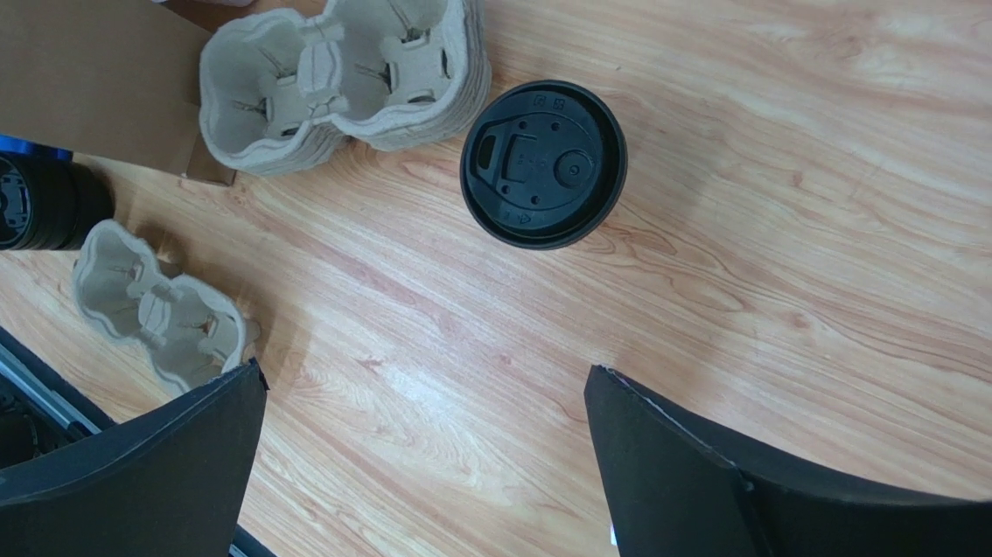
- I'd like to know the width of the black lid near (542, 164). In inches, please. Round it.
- 3 inches
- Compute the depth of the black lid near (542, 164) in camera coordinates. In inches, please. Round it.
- 11 inches
